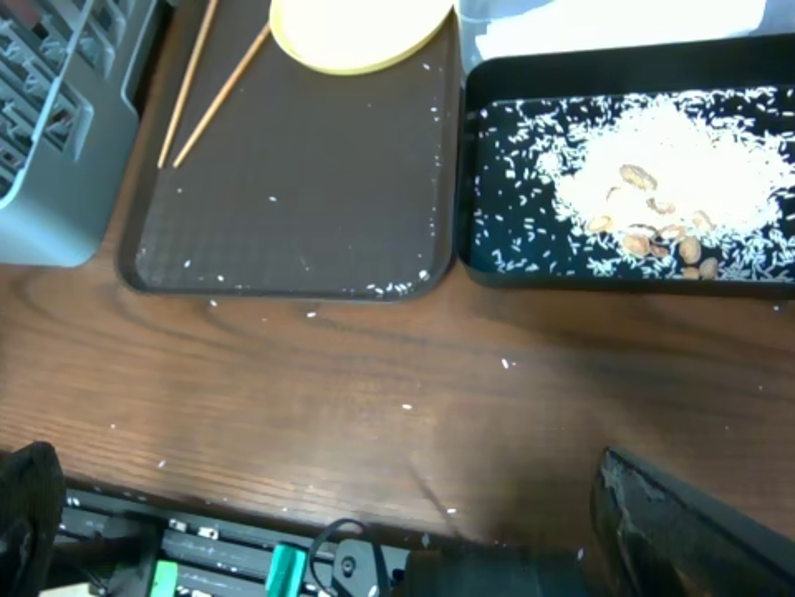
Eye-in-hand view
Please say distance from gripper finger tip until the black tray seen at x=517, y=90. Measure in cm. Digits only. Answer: 42.6
